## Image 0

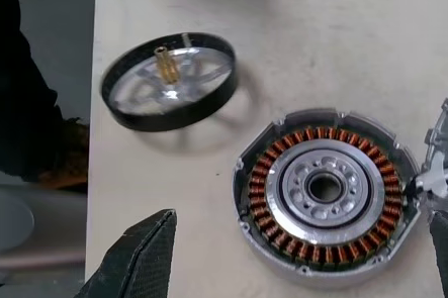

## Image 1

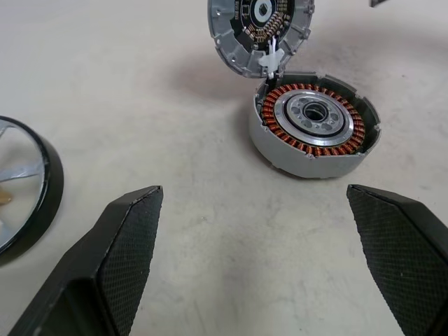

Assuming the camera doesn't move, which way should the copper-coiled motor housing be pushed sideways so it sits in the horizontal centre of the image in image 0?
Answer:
left
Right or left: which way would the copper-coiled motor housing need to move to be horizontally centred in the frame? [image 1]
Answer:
left
